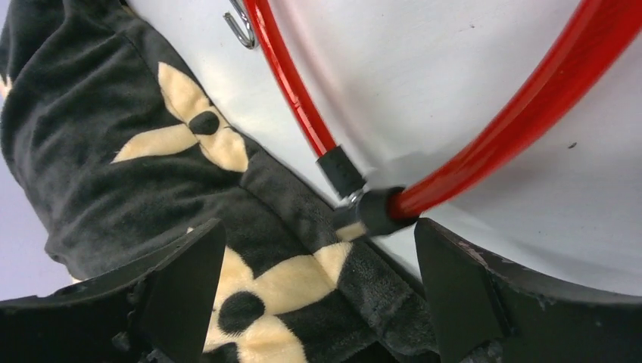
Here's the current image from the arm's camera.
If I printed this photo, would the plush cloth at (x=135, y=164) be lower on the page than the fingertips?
no
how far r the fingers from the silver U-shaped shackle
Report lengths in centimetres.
14.1 centimetres
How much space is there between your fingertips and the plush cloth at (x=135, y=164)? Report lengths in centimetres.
22.9 centimetres
